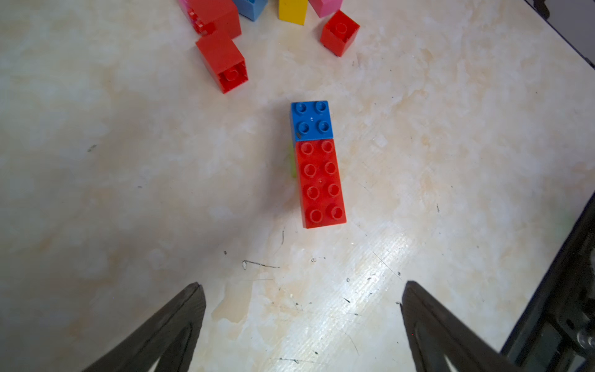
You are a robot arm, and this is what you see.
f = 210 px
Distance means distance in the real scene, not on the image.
measured distance the point at (335, 112) to the point at (413, 65) = 0.126 m
point-to-point distance the point at (320, 237)–the point at (288, 349) = 0.096 m
the point at (193, 303)/the point at (280, 268) closer to camera = The point at (193, 303)
the point at (288, 349) distance to camera = 0.187 m
